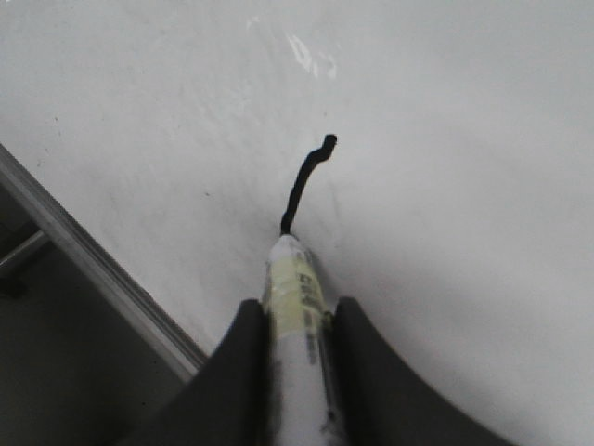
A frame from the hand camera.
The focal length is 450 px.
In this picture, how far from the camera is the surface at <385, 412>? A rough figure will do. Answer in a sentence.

From where the picture was taken, the surface at <385, 412> is about 69 mm away.

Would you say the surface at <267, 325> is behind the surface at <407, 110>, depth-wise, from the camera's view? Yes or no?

no

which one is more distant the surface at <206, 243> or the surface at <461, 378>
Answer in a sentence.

Given the surface at <206, 243> and the surface at <461, 378>, the farther one from the lens is the surface at <206, 243>.

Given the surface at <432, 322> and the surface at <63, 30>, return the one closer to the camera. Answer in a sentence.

Looking at the surface at <432, 322> and the surface at <63, 30>, the camera sits closer to the surface at <432, 322>.

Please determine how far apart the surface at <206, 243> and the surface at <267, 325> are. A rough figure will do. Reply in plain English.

Straight-line distance, the surface at <206, 243> to the surface at <267, 325>: 102 mm.

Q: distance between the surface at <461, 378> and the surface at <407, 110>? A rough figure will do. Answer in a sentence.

The distance from the surface at <461, 378> to the surface at <407, 110> is 91 mm.

